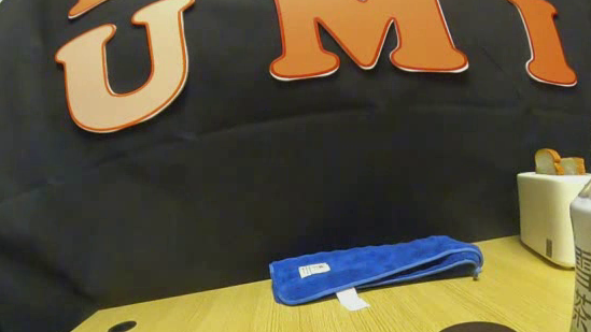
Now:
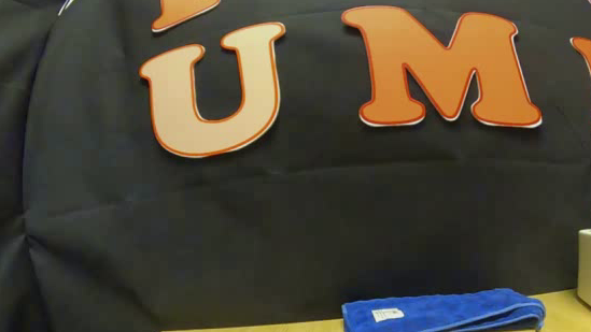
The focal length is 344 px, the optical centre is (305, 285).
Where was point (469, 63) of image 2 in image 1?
[387, 14]
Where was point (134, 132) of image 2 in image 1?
[51, 117]
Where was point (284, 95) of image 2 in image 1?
[193, 60]
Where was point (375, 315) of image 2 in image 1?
[301, 271]
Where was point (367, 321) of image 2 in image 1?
[293, 279]
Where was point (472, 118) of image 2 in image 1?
[391, 66]
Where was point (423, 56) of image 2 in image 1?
[337, 10]
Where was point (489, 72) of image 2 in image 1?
[408, 21]
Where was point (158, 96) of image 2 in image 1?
[72, 78]
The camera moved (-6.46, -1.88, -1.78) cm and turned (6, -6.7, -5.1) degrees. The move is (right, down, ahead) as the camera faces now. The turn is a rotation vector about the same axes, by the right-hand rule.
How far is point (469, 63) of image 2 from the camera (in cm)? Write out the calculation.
In image 1: (387, 14)
Lens distortion: too large to triangulate
Depth by eye ≈ 45.1 cm
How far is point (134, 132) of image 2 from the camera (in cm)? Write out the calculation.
In image 1: (51, 117)
Lens distortion: too large to triangulate
Depth by eye ≈ 58.5 cm
